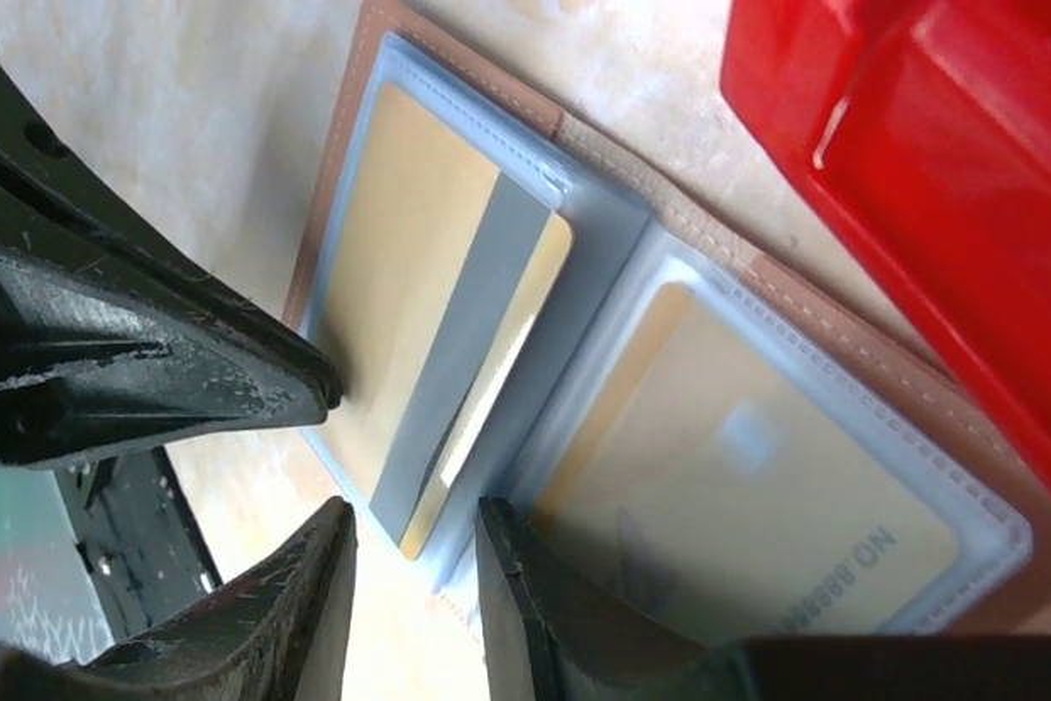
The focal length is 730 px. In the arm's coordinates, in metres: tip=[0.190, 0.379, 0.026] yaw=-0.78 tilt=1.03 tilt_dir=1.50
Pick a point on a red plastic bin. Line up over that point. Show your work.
Red plastic bin: at (948, 117)
Going straight down, the gripper lands at: (436, 507)
Error right in the picture ~ 0.092 m
Error up in the picture ~ 0.057 m
Picture right, in the arm's axes = (cos(yaw), sin(yaw)) = (cos(-0.78), sin(-0.78)) = (0.711, -0.703)
Picture up, in the arm's axes = (-sin(yaw), cos(yaw)) = (0.703, 0.711)
Move = error right * picture right + error up * picture up = 0.092 * (0.711, -0.703) + 0.057 * (0.703, 0.711) = (0.105, -0.024) m
Goal = tip + move = (0.190, 0.379) + (0.105, -0.024) = (0.295, 0.355) m
Length of the move = sqrt(0.105**2 + (-0.024)**2) = 0.108 m
Lined up before the move (within 0.02 m)? 0.108 >= 0.02, so no
